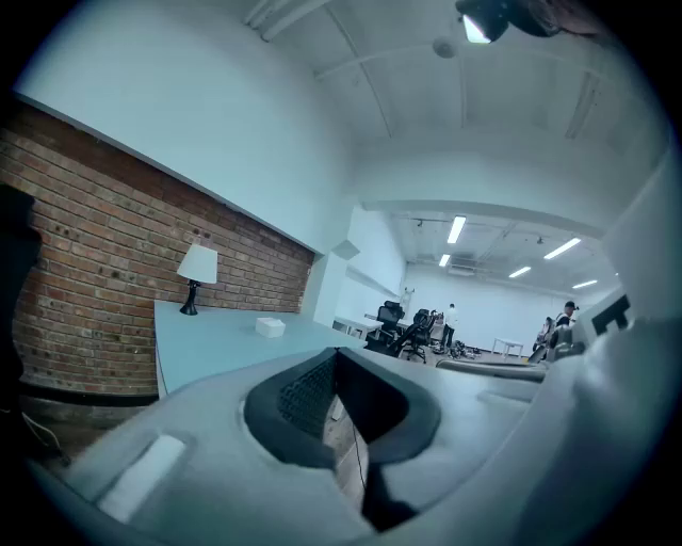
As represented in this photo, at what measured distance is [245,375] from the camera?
0.06m

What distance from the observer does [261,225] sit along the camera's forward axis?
1.14m

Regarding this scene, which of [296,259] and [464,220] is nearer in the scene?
[296,259]

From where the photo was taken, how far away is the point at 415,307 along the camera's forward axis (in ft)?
17.62

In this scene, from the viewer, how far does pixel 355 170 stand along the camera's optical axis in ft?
6.13

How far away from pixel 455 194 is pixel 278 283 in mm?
1827

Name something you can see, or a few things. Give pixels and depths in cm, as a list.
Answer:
- white box [270,327]: 76.0 cm

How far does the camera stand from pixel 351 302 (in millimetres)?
2791

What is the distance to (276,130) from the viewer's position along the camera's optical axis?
0.92 m

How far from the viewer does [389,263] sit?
154.45 inches

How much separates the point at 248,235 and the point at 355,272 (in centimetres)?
179.6

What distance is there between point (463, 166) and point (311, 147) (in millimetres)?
1504

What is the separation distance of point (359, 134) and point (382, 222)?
1.65 m

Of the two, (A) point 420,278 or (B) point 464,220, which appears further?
(A) point 420,278

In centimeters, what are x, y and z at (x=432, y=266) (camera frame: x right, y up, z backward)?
(341.6, 17.2, -541.2)

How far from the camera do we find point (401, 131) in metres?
1.65

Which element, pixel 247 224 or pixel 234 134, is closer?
pixel 234 134

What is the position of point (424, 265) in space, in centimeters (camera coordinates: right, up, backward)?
(317.8, 21.4, -554.4)
